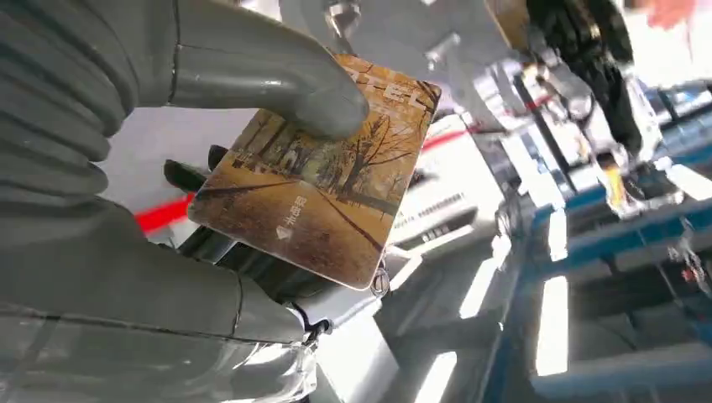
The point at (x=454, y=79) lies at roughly 3.29 m from the camera.
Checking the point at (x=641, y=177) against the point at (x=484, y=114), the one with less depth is the point at (x=641, y=177).
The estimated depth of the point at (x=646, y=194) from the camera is 1.77 m.
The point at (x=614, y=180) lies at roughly 1.67 m from the camera.
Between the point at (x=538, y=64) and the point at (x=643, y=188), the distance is 0.81 m.
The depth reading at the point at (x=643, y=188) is 1.78 m.
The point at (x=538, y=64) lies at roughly 1.69 m from the camera.
